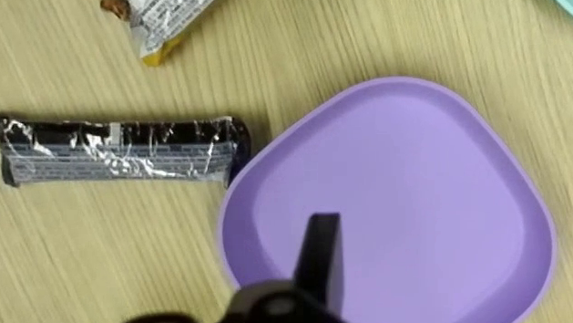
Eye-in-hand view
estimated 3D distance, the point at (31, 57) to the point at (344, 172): 20 centimeters
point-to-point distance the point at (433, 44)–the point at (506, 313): 18 centimeters
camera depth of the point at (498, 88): 39 centimeters
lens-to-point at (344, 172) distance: 42 centimeters
